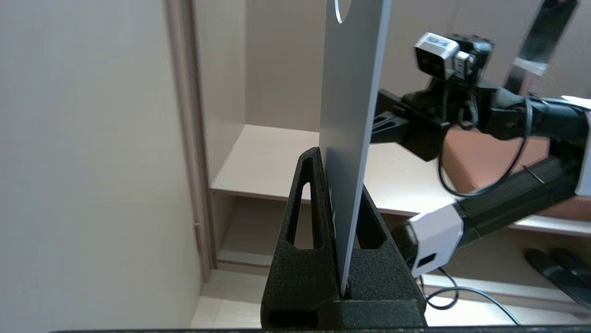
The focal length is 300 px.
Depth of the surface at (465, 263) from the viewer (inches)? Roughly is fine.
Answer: 46 inches.
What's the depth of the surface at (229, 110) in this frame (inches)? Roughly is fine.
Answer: 39 inches.
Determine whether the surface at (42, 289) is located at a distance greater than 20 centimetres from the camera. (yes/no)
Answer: Yes.
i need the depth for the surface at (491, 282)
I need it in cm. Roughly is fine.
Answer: 110 centimetres.
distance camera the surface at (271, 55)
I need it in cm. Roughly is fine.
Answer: 106 centimetres.
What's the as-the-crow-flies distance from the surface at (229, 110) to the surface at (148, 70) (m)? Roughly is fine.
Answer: 0.44 metres.
